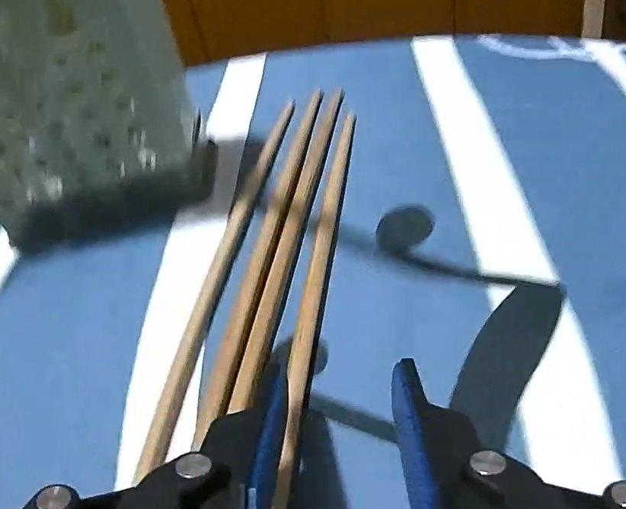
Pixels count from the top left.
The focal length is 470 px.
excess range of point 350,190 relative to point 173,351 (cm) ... 4.2
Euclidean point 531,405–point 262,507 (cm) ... 9.4
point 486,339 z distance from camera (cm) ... 14.9
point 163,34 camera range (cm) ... 18.7
